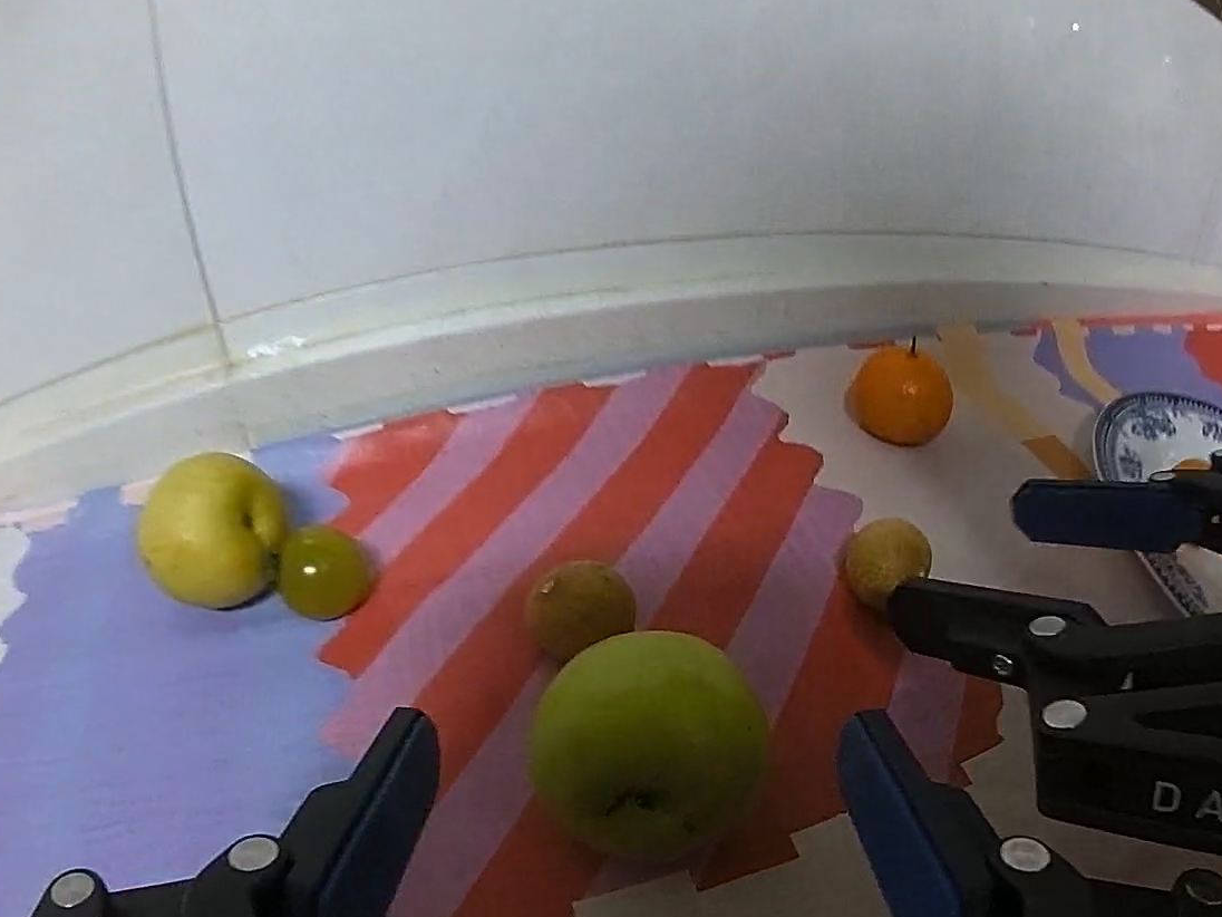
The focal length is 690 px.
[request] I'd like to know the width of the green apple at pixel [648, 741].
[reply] It's about 46 mm across.
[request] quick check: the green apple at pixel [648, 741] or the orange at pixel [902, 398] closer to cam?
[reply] The green apple is closest.
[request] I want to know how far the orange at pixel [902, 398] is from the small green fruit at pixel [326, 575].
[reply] It's about 207 mm.
